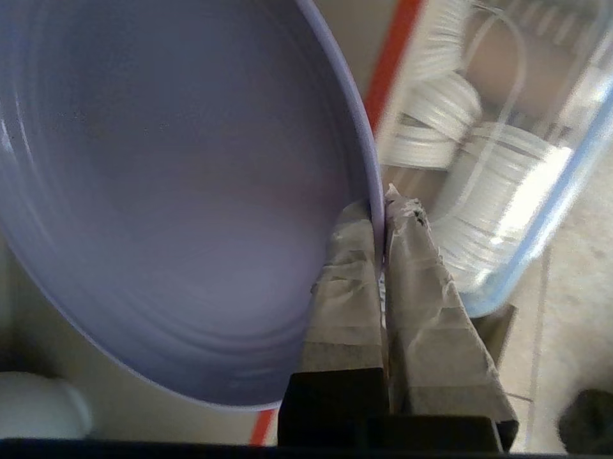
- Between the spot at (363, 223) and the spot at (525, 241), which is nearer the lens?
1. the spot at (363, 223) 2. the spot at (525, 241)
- 1
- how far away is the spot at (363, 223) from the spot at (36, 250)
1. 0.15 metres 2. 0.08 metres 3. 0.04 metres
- 1
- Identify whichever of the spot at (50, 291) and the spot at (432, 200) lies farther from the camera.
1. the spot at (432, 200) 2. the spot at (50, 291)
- 1
